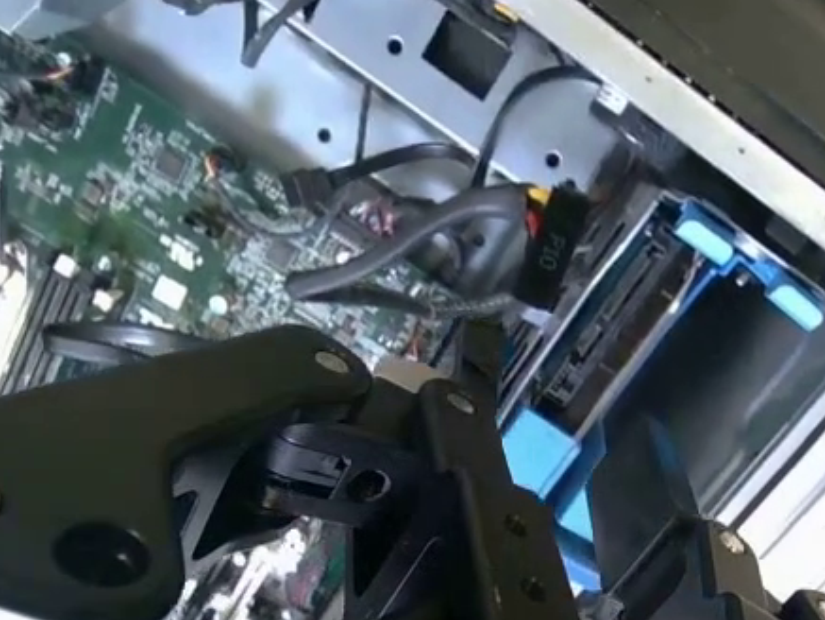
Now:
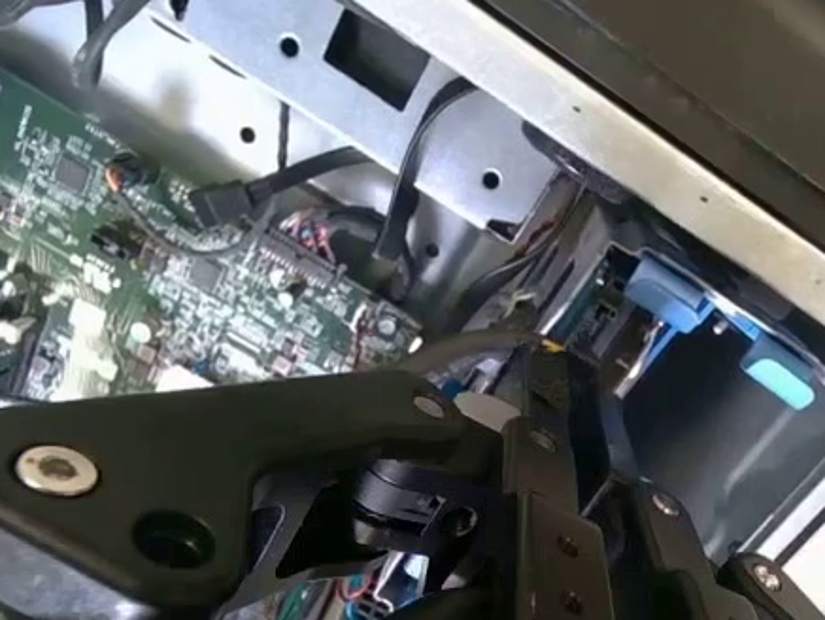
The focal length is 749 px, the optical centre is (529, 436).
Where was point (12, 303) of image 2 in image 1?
[104, 277]
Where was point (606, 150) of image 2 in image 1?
[670, 112]
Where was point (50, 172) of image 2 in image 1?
[150, 162]
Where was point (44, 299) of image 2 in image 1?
[133, 274]
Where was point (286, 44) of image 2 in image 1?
[392, 44]
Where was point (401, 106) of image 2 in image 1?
[482, 97]
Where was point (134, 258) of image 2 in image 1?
[218, 238]
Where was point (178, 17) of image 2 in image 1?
[307, 21]
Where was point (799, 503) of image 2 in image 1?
[810, 409]
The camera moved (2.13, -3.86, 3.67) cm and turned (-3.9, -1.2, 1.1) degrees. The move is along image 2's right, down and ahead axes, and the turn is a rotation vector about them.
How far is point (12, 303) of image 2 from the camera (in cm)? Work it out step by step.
Same point in image 1: (104, 277)
Lens distortion: small
Corrected for the turn = (104, 277) rotated by (3.9, 1.2, -1.1) degrees = (114, 233)
Shift in x = 114 - 12 = 102 px
Pixels from centre = 114 - 529 = -415 px
Depth = (focal length × move right - pixels from centre × move ahead) / shift = (749 × 2.13 - (-415) × 3.67) / 102 = (1595.37 - (-1523.05)) / 102 = 3118.42 / 102 = 30.6 cm
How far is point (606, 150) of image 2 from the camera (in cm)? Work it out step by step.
Same point in image 1: (670, 112)
Lens distortion: small
Corrected for the turn = (670, 112) rotated by (3.9, 1.2, -1.1) degrees = (684, 45)
Shift in y = 45 - 150 = -105 px
Pixels from centre = 45 - 436 = -391 px
Depth = (focal length × move down - pixels from centre × move ahead) / shift = (749 × (-3.86) - (-391) × 3.67) / (-105) = (-2891.14 - (-1434.97)) / (-105) = -1456.17 / (-105) = 13.9 cm
